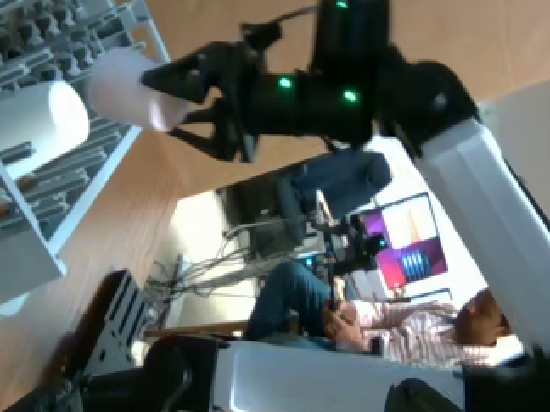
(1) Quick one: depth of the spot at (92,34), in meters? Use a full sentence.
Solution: The range from the camera to the spot at (92,34) is 0.712 meters.
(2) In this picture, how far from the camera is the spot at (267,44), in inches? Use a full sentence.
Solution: Along the camera's viewing axis, the spot at (267,44) is 21.4 inches out.
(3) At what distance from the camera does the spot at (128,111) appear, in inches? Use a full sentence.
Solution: Relative to the camera, the spot at (128,111) sits at a depth of 20.6 inches.
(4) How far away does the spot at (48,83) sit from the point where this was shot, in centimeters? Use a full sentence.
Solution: From the viewpoint of this photo, the spot at (48,83) is 44.8 centimeters away.
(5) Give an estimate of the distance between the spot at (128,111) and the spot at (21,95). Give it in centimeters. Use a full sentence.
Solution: As the crow flies, the spot at (128,111) to the spot at (21,95) is 10.6 centimeters.
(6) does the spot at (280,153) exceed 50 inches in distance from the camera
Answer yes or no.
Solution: no
